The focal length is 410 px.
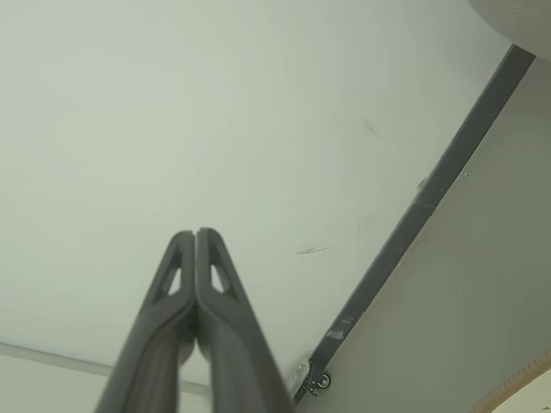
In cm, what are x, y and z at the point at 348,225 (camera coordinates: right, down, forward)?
(14.4, 4.1, 89.5)

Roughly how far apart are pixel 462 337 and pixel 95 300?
74.6cm

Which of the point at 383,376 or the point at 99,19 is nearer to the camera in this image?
the point at 99,19

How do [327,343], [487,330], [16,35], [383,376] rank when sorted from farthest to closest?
[327,343], [383,376], [487,330], [16,35]

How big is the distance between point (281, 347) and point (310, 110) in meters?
0.595

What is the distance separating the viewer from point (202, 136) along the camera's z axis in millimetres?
750

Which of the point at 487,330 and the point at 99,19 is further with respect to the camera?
the point at 487,330

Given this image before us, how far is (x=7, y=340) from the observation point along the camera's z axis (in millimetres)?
878

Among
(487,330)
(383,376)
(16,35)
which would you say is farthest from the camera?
(383,376)

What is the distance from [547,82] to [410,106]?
19.7cm

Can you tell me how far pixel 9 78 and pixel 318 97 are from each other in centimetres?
52.4

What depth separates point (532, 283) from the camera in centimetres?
67.6

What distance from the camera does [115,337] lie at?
0.948 m

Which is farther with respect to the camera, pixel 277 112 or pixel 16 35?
pixel 277 112

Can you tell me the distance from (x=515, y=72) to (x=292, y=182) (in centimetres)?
39.6

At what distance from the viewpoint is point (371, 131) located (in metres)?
0.804

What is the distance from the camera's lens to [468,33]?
757mm

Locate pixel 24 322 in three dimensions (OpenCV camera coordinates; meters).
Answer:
(-0.609, 0.280, 0.866)

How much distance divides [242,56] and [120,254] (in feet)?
1.514

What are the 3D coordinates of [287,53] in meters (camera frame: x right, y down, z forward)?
(0.014, -0.244, 0.712)

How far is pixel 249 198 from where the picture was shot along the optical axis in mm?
825

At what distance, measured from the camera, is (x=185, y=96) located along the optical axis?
0.710 metres

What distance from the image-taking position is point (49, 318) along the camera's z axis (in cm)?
88.0
